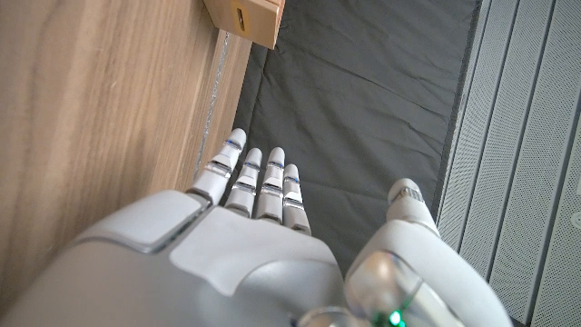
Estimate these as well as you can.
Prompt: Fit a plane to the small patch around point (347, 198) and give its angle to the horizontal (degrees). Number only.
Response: 88

